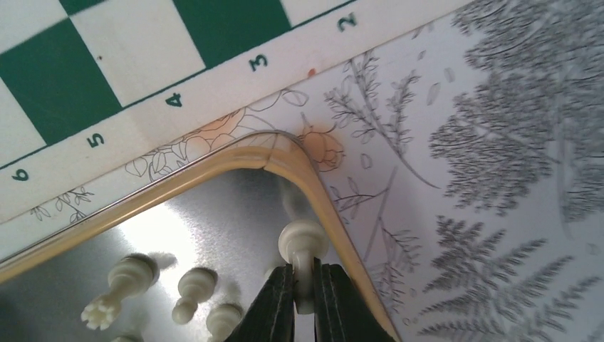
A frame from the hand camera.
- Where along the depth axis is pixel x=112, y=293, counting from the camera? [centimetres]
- From the viewpoint of this photo, pixel x=112, y=293 is 12.3 cm away.
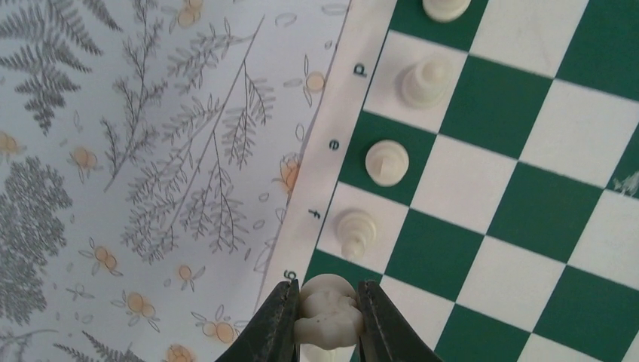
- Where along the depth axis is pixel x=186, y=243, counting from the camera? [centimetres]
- From the viewpoint of this photo, pixel x=186, y=243 is 18.8 cm away.
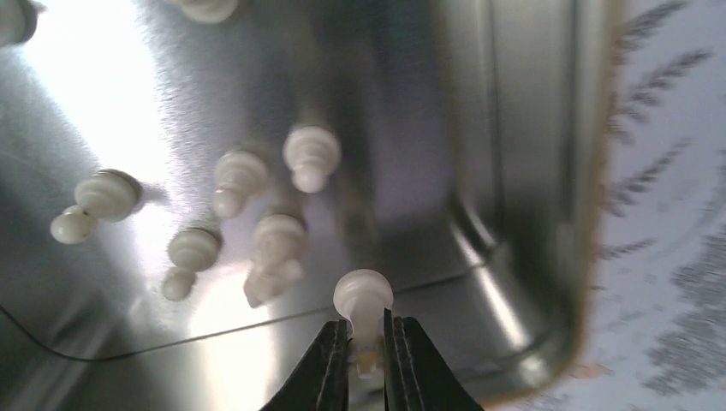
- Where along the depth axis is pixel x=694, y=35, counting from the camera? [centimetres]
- From the viewpoint of this photo, pixel x=694, y=35 is 11.1 cm away.
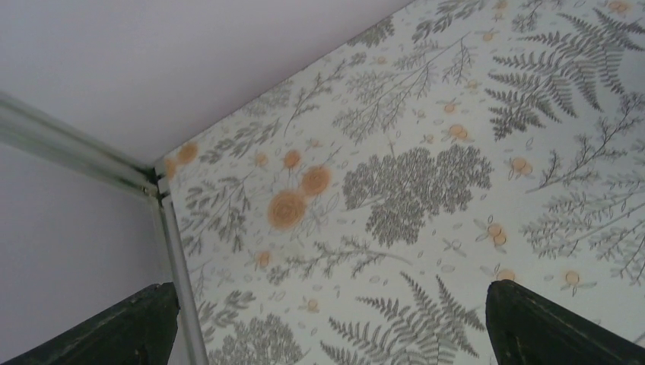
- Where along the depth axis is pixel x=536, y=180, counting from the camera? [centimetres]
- From the viewpoint of this photo, pixel x=536, y=180 is 26.4 cm away.
